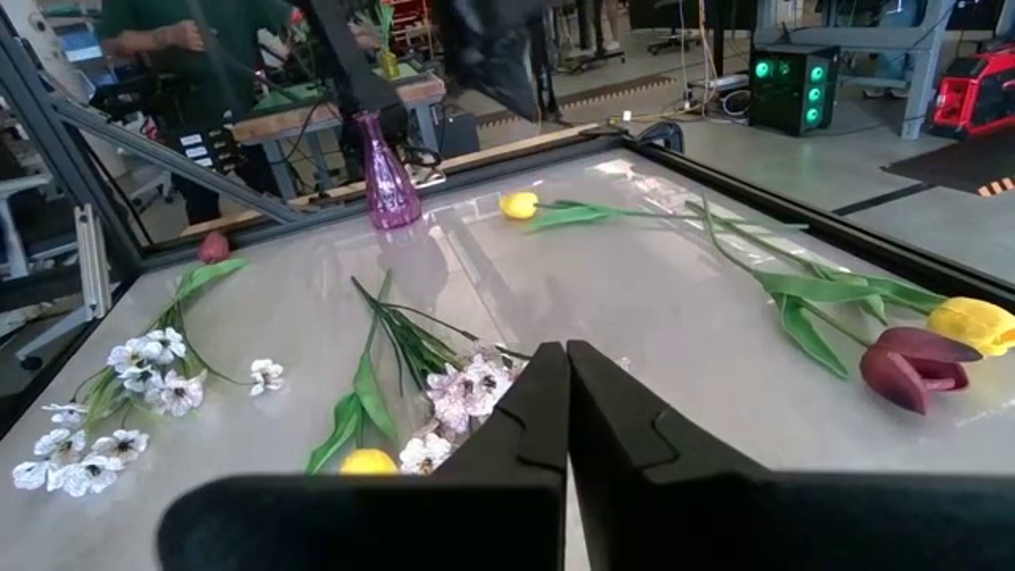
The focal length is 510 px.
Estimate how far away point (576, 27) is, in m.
5.127
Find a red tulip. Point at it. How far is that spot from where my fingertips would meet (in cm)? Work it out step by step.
Where the fingertips would meet: at (555, 368), depth ≈ 10.9 cm
Red tulip: at (911, 367), depth ≈ 27.2 cm
Forward = object depth - fingertip depth = 27.2 - 10.9 = 16.3 cm
Right of the fingertips ≈ 20.7 cm
Down from the fingertips ≈ 2.8 cm
Straight-line distance = √(forward² + right² + down²) = √(16.3² + 20.7² + 2.8²) = 26.5 cm
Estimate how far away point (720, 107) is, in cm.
377.7
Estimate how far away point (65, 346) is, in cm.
54.7
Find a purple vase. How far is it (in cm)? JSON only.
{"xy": [392, 199], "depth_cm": 66.1}
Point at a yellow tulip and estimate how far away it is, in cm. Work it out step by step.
Location: (368, 462)
Opposite edges: (343, 462), (394, 462)
Apparent size = 394 - 343 = 51 px
True size ≈ 2.7 cm
Depth = focal length · true size / apparent size = 510 · 2.7 / 51 = 27.0 cm
